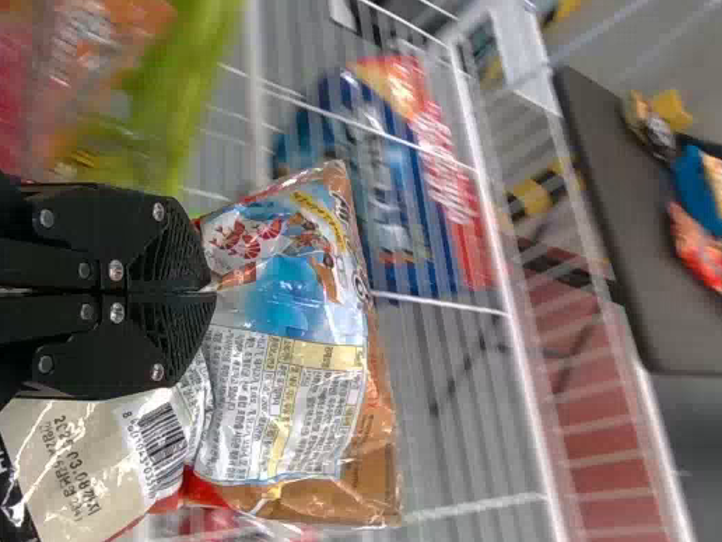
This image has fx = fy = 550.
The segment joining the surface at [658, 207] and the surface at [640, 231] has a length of 16.7 centimeters.
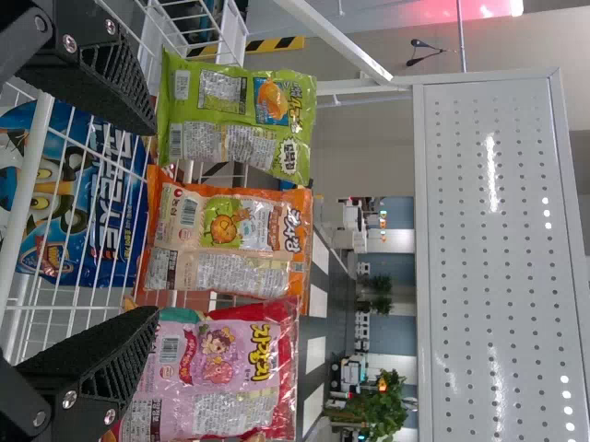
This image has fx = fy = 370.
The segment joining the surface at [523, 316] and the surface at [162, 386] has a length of 41.5 centimeters.
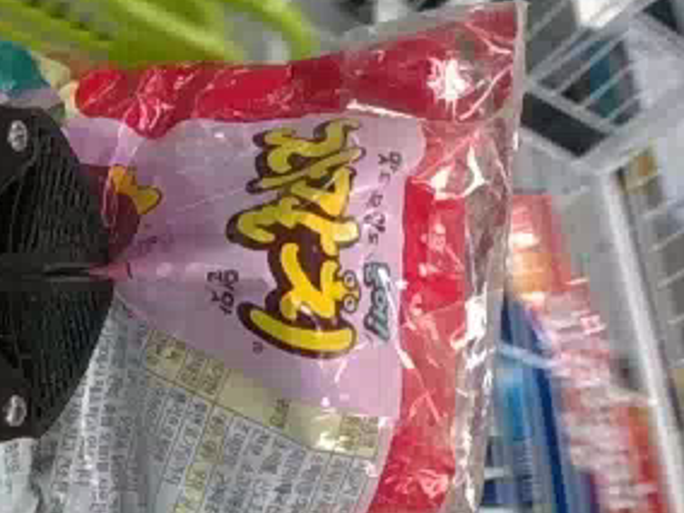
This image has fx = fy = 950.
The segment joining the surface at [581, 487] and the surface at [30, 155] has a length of 40.0 centimeters.
